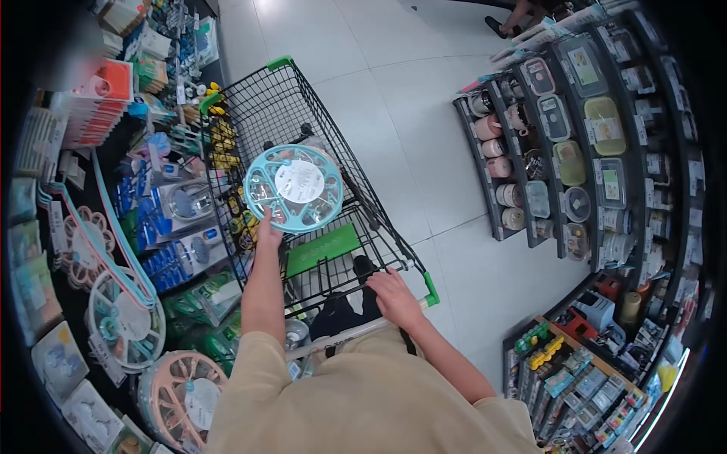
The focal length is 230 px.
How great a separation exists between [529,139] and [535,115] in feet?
1.173

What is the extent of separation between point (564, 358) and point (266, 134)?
2605mm

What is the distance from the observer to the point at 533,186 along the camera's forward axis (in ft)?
3.303

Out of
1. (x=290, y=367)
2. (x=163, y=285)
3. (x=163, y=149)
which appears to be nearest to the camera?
(x=163, y=285)

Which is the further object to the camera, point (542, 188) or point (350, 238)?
point (542, 188)

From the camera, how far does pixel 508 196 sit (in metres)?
1.245

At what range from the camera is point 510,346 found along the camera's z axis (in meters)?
1.690

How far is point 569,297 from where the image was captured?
6.159ft

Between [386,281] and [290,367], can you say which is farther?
[290,367]

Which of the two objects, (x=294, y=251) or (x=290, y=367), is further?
(x=290, y=367)

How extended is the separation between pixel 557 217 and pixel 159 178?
1.786 metres

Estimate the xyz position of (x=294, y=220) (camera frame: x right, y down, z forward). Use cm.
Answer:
(-22.1, -4.1, 71.2)

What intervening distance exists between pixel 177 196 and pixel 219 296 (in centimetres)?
39.6

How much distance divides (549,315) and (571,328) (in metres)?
0.416

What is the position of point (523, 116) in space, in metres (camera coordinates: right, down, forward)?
(0.834, -0.617, 0.896)

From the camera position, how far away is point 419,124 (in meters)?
1.351

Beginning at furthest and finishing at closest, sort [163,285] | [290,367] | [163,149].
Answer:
[290,367] → [163,149] → [163,285]

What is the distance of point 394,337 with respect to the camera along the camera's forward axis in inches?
23.03

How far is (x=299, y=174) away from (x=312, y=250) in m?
0.266

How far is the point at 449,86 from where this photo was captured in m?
1.296

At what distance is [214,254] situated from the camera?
2.362 feet

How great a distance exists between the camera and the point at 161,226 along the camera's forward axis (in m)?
0.529

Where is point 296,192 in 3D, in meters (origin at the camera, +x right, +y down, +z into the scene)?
(-0.226, -0.135, 0.733)
